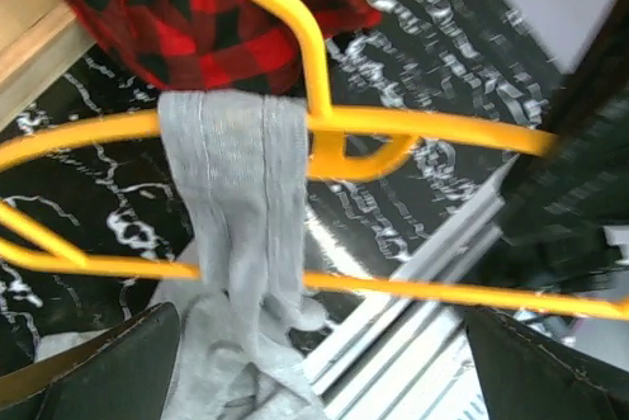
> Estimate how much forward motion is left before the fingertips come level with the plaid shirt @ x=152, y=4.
Roughly 35.0 cm.
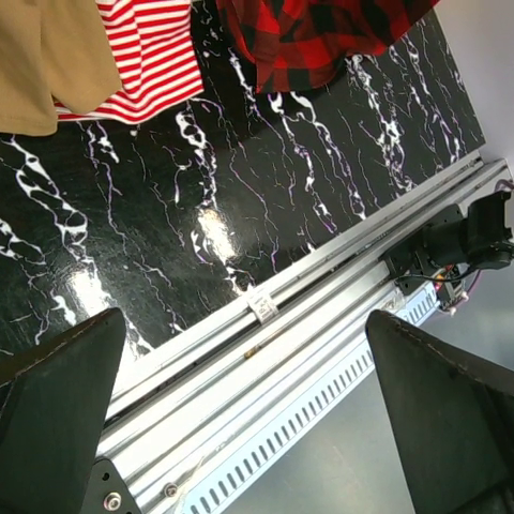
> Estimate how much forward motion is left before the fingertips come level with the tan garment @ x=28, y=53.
Roughly 21.5 cm.
